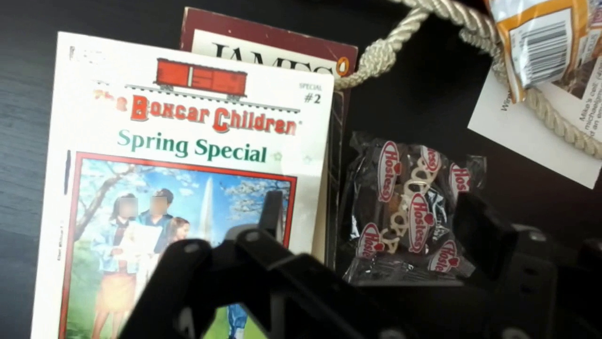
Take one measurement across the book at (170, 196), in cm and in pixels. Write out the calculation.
Actual size ~ 13.5 cm
Edges: (44, 185), (316, 209)
Size in pixels = sqrt((316 - 44)**2 + (209 - 185)**2) = 273 px
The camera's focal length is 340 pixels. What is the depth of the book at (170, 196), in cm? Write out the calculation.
Distance from the camera = focal length * actual size / size in pixels = 340 * 13.5 / 273 = 16.8 cm
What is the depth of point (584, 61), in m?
0.205
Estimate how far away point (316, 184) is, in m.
0.192
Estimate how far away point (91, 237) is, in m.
0.170
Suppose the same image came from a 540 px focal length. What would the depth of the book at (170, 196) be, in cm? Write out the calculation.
Distance from the camera = focal length * actual size / size in pixels = 540 * 13.5 / 273 = 26.7 cm
